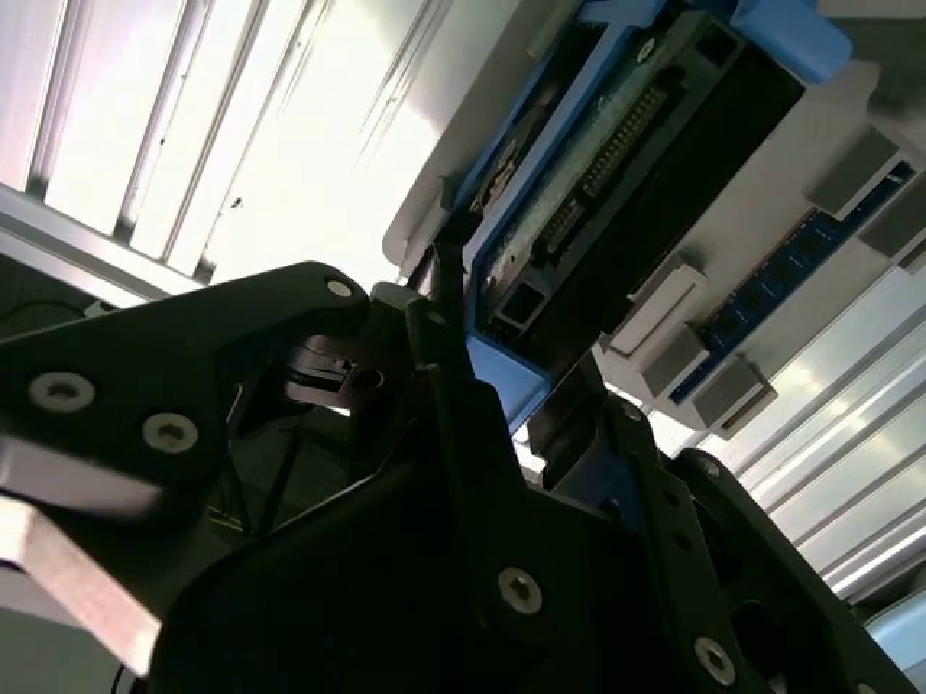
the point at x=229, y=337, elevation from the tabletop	0.187 metres
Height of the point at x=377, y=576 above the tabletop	0.214 metres
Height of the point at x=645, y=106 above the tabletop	0.153 metres
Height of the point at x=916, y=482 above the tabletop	0.000 metres
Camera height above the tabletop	0.258 metres
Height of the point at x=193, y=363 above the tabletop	0.195 metres
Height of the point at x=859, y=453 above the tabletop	0.000 metres
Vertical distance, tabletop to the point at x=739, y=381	0.021 metres
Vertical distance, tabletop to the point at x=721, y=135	0.159 metres
